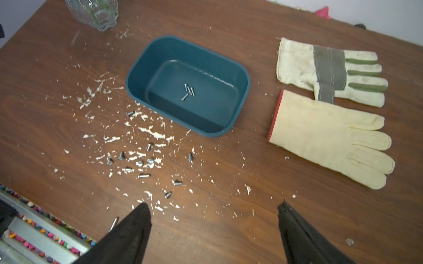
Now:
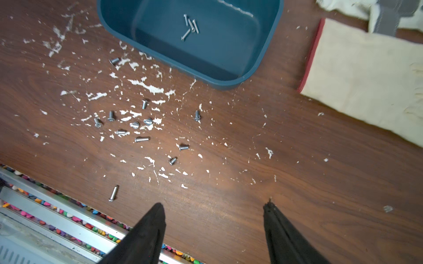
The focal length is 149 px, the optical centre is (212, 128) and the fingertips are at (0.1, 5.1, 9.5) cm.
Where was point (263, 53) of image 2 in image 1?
[239, 110]
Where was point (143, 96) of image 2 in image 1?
[148, 140]
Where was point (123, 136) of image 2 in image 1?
[128, 173]
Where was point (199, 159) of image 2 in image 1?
[189, 194]
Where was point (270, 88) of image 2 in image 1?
[247, 137]
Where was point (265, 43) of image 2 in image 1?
[240, 104]
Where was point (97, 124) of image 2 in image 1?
[108, 162]
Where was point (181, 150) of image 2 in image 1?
[175, 185]
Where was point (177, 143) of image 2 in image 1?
[172, 179]
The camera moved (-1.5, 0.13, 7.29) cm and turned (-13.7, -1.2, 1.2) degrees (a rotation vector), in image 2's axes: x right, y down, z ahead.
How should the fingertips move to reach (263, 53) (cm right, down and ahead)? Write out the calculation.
In image 1: (239, 110)
Lens distortion: small, but non-square pixels can throw off triangulation
Depth: about 19.4 cm
Right of the camera: about 6.7 cm
Down from the camera: about -9.2 cm
From the fingertips = (right, down, depth) - fingertips = (6.7, -9.2, 19.4) - (0.1, 5.1, 9.5) = (6.6, -14.3, 9.9) cm
Between the fingers? no
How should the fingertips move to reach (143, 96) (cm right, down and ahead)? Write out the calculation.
In image 1: (148, 140)
Lens distortion: small, but non-square pixels can throw off triangulation
Depth: about 26.5 cm
Right of the camera: about -12.4 cm
Down from the camera: about -5.3 cm
From the fingertips = (right, down, depth) - fingertips = (-12.4, -5.3, 26.5) - (0.1, 5.1, 9.5) = (-12.5, -10.4, 17.0) cm
Between the fingers? no
